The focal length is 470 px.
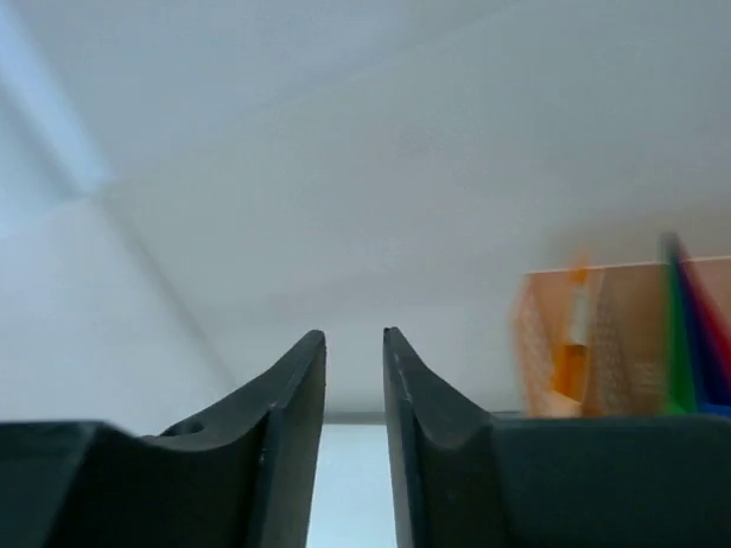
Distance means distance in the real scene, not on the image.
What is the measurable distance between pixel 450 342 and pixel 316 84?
0.416 m

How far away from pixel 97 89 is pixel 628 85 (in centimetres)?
73.7

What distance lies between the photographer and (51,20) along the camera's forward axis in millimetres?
698

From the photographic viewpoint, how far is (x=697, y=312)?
34.0 cm

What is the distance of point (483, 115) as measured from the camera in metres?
0.540

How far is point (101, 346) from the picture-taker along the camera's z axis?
2.693ft

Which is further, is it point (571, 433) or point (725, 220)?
point (725, 220)

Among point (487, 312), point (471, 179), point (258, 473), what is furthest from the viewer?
point (487, 312)

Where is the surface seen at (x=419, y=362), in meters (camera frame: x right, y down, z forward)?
(0.013, 0.021, 0.110)

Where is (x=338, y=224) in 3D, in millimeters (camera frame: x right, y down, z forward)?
(-39, -72, 687)

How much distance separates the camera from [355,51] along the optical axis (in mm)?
563

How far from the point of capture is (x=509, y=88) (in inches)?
20.34

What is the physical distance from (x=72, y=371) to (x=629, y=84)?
88.8 centimetres

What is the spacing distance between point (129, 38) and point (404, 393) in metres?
0.754

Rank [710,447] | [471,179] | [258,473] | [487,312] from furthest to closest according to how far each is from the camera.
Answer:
[487,312] → [471,179] → [258,473] → [710,447]

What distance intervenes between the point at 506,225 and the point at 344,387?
0.440 m

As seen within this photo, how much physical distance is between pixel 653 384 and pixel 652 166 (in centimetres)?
24.7

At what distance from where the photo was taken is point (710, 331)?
1.060 ft

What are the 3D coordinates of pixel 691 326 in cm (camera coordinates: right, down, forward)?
(23.4, 3.8, 33.0)

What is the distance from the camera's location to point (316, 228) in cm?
70.6

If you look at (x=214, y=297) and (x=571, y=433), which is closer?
(x=571, y=433)

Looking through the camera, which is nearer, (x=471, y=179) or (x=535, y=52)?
(x=535, y=52)

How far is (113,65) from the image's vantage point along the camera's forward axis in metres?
0.695
